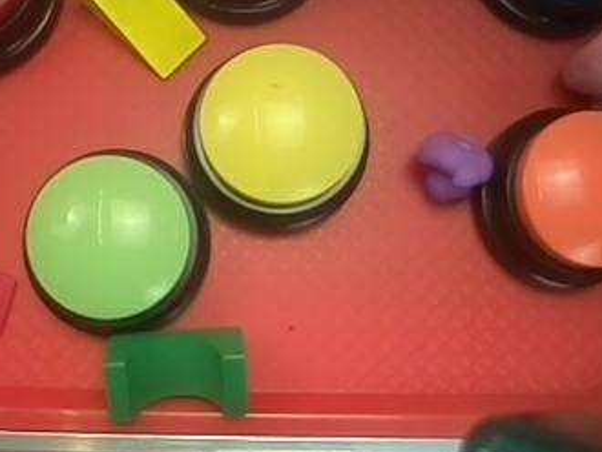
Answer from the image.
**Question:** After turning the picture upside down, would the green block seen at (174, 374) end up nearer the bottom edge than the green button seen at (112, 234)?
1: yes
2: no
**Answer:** 2

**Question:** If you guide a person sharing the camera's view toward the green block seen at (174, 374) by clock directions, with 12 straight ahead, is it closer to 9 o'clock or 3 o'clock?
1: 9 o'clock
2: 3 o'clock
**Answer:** 1

